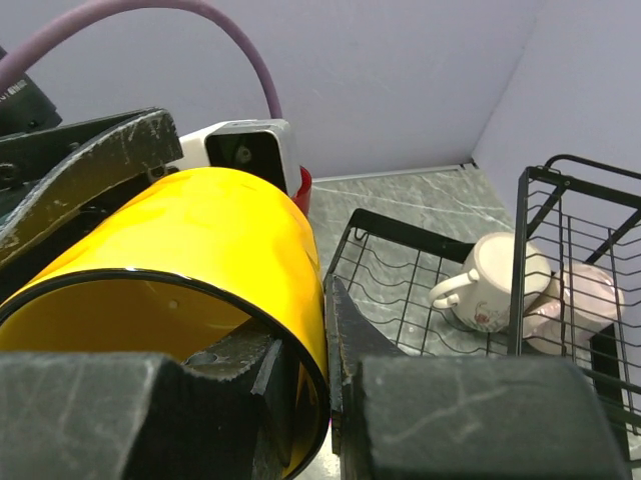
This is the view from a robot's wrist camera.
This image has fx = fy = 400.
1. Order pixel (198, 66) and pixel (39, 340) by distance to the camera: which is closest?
pixel (39, 340)
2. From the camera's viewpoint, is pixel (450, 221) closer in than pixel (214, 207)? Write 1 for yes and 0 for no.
0
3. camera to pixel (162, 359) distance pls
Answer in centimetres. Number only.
3.4
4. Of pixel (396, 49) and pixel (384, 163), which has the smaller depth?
pixel (396, 49)
